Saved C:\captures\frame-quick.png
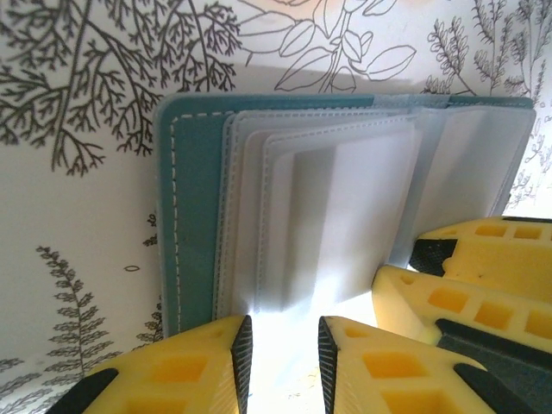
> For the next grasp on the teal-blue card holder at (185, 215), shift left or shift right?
left
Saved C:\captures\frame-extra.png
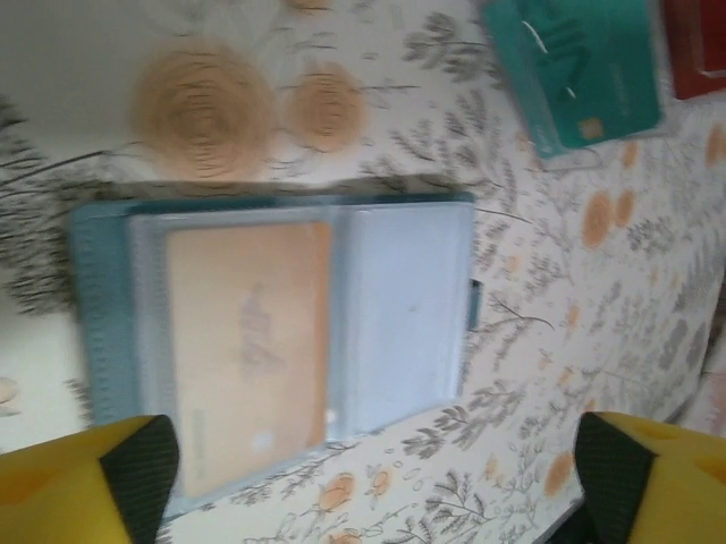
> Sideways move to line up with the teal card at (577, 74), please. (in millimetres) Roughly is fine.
91 millimeters to the right
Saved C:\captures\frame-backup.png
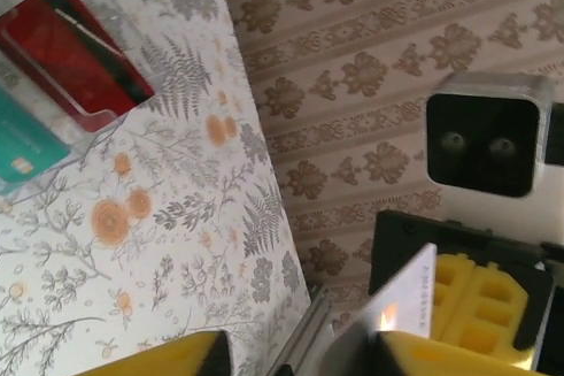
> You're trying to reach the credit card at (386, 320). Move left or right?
right
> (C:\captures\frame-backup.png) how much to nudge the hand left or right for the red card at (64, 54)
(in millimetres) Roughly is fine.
140 millimeters to the left
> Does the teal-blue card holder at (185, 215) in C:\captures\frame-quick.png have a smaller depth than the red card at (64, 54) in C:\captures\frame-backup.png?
yes
